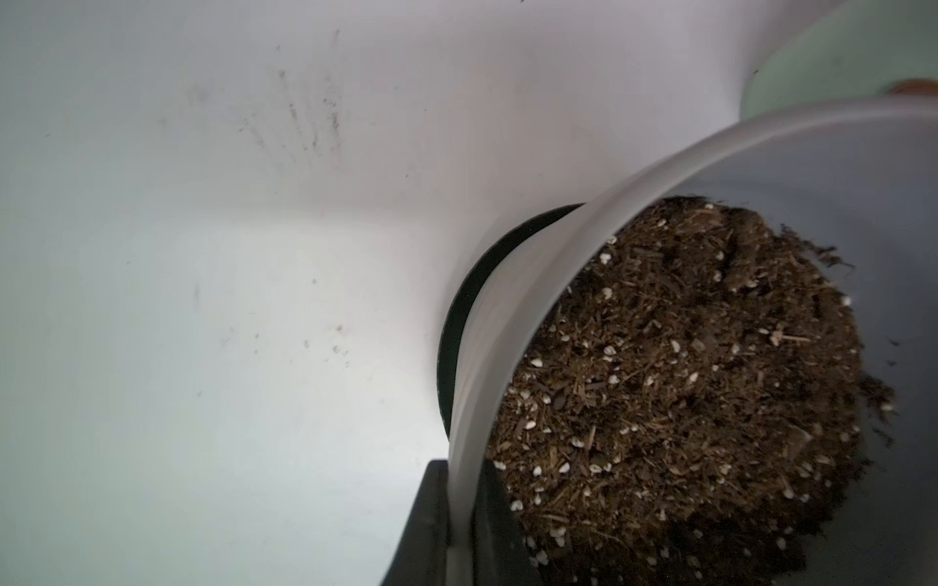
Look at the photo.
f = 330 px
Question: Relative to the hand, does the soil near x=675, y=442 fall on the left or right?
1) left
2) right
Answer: 2

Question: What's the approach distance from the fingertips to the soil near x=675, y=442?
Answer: 3 centimeters

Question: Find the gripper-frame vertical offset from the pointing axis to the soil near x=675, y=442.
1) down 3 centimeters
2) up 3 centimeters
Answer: 1

